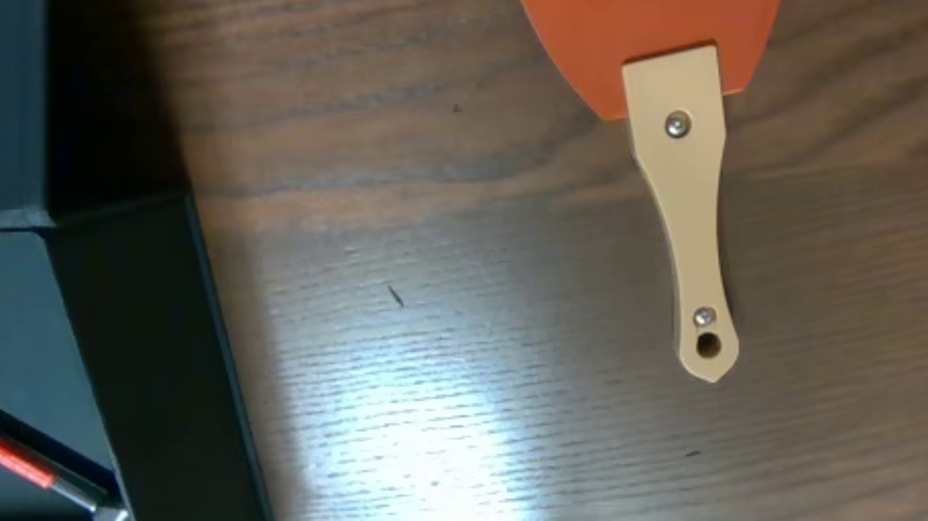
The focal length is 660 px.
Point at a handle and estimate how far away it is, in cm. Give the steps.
Position in the image: (670, 82)
Edge pixels: (669, 55), (713, 382)
Apparent size = sqrt((713 - 669)^2 + (382 - 55)^2) = 330 px
Real size: about 12.7 cm
Distance = focal length * real size / apparent size = 660 * 12.7 / 330 = 25.4 cm
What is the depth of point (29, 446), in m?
0.293
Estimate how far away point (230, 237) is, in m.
0.266
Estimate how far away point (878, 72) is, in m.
0.249
